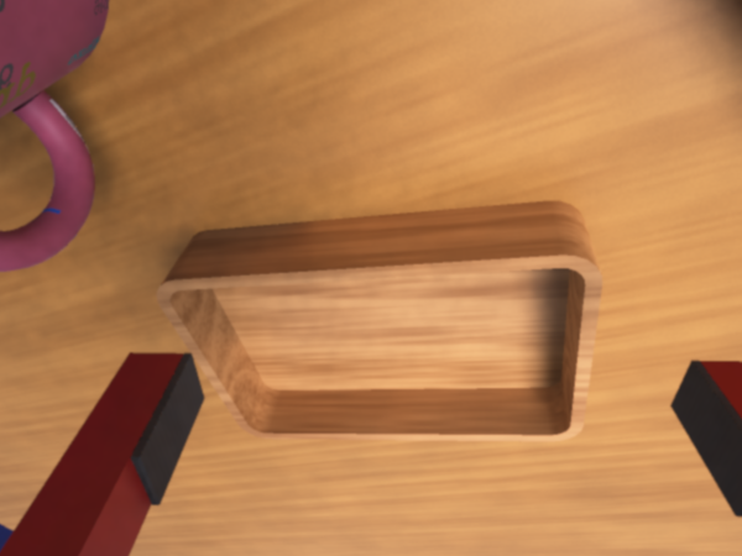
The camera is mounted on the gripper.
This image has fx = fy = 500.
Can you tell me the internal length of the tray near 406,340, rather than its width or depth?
13.4 centimetres.
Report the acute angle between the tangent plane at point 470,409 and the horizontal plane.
90 degrees.
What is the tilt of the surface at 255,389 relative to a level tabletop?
90 degrees.
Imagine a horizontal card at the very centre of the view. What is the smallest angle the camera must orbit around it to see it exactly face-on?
43 degrees.
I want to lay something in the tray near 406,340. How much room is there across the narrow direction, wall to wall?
8.7 centimetres.
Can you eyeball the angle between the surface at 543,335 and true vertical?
90 degrees.
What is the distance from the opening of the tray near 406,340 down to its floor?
2.3 centimetres.
